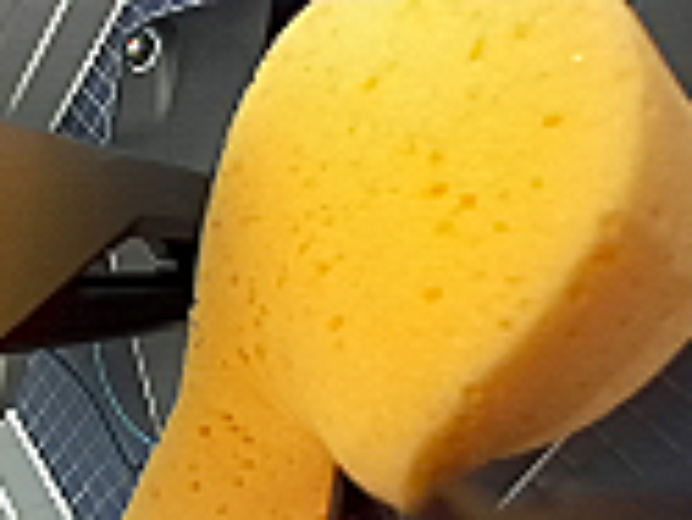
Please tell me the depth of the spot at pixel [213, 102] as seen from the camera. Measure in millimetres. Roughly 545 mm from the viewpoint.
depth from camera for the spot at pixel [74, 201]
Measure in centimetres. I'd estimate 15.4 cm.
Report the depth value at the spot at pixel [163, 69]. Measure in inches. 22.7 in from the camera.
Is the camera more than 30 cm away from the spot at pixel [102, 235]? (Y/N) N
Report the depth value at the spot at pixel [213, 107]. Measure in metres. Close to 0.544 m.
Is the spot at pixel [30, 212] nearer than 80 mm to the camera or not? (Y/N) N
